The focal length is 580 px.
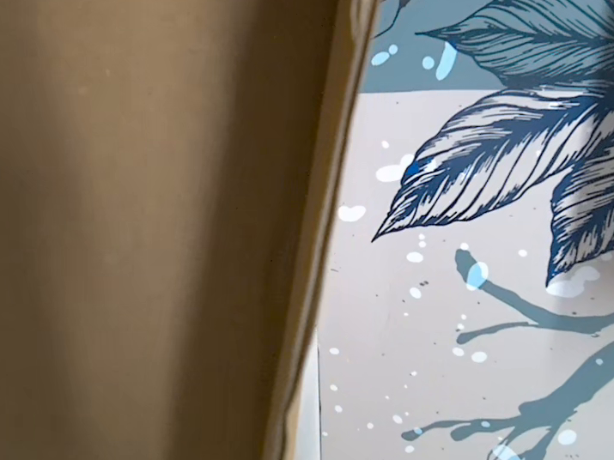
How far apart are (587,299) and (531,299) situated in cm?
4.7

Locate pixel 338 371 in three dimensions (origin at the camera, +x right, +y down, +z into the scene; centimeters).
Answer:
(3.3, 15.2, 67.0)

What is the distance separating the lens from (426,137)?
53.7 centimetres

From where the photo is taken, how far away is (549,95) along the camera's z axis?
1.621 ft

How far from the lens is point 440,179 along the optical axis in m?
0.549

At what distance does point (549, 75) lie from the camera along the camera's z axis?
0.488m

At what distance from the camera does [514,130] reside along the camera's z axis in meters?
0.513

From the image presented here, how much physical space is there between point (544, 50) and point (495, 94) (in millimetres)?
47

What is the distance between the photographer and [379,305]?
2.038ft

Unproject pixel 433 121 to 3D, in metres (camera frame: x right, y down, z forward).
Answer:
(0.109, -0.090, 0.530)

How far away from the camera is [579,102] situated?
490 millimetres

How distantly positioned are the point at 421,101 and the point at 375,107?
4.0cm

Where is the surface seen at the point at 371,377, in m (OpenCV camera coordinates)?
(0.069, 0.155, 0.660)

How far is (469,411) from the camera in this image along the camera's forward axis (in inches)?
25.04

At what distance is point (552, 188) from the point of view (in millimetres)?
522
